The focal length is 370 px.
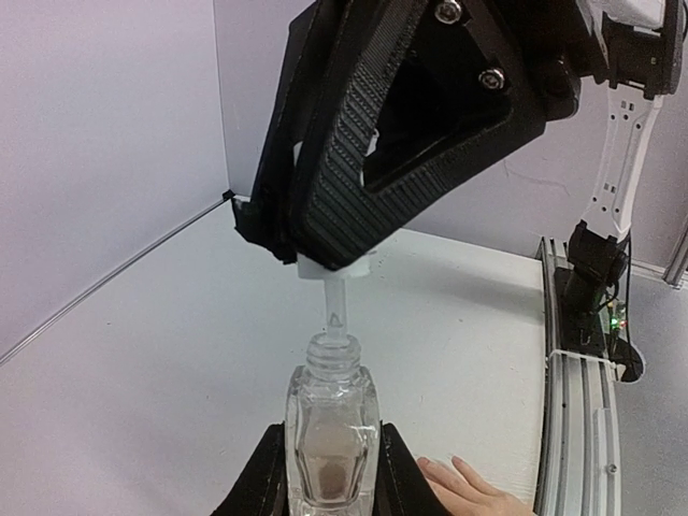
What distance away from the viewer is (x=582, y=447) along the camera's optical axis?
0.296 metres

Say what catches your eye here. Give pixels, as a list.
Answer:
- small clear bottle (331, 409)
- brush stem (334, 306)

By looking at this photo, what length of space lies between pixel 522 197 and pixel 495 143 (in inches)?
25.07

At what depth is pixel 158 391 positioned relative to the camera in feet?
1.274

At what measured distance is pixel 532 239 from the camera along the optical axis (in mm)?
659

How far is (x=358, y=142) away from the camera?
0.219 feet

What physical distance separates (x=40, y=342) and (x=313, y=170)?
612 millimetres

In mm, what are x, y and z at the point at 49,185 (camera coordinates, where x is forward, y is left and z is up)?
(472, 470, 109)

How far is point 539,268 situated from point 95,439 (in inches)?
28.97

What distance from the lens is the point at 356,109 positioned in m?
0.065

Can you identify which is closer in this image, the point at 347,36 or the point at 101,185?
the point at 347,36

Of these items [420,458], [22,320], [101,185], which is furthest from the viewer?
[101,185]

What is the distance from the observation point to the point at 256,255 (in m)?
0.648

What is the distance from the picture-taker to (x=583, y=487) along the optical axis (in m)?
0.256

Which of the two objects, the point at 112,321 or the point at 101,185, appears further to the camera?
the point at 101,185

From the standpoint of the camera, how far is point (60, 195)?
0.496 metres

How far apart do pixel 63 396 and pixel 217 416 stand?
0.224 metres

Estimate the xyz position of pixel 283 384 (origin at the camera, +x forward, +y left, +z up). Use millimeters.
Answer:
(410, 61, -157)
